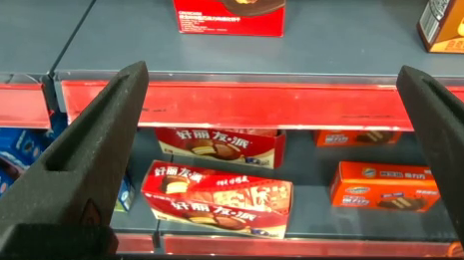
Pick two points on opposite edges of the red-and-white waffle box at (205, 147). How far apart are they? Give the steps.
Actual span ≈ 26.5 cm
Edges: (160, 146), (283, 149)
Span in pixels = sqrt((283 - 160)^2 + (149 - 146)^2) = 123 px
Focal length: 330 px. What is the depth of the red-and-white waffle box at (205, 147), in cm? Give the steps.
Depth = focal length * actual span / span in pixels = 330 * 26.5 / 123 = 71.1 cm
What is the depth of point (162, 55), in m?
0.308
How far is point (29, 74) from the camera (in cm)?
28.6
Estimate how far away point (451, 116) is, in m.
0.093
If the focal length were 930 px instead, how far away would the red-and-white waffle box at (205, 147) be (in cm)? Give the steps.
Depth = focal length * actual span / span in pixels = 930 * 26.5 / 123 = 200.4 cm
